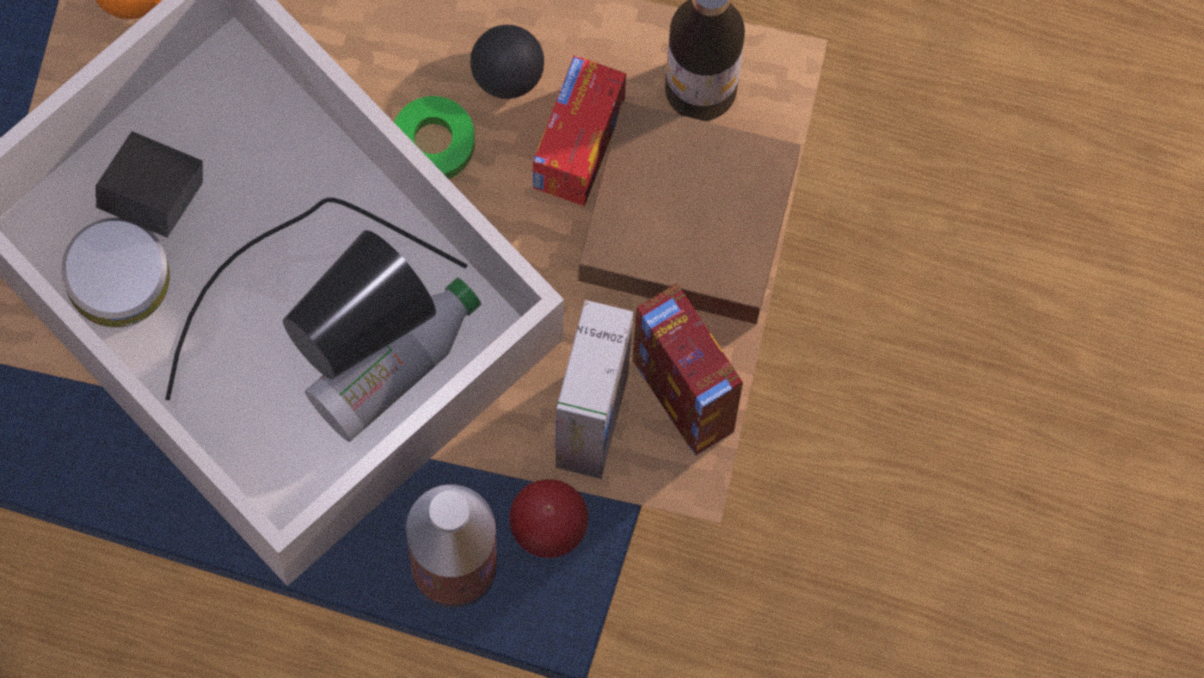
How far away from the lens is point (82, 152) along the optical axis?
3523 millimetres

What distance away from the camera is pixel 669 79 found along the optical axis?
137.59 inches

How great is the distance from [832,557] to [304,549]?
0.954 m

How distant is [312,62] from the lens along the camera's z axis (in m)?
3.431

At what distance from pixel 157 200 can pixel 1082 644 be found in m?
1.181

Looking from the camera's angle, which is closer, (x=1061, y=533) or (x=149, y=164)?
(x=149, y=164)

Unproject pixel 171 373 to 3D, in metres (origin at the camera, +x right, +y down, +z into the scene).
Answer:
(-0.348, 0.028, 3.469)

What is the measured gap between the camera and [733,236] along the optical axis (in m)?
3.463

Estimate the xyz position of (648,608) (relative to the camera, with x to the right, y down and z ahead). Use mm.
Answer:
(46, 263, 4193)

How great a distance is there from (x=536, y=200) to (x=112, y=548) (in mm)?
863

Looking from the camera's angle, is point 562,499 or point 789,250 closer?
point 562,499

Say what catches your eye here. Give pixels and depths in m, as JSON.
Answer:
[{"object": "bottle", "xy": [392, 366], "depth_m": 3.423}]

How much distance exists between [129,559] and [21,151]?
85.8cm

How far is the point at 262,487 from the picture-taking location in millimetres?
3450

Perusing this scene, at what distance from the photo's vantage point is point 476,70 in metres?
3.503

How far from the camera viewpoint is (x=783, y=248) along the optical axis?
14.083 ft

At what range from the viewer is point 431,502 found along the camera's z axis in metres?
3.249
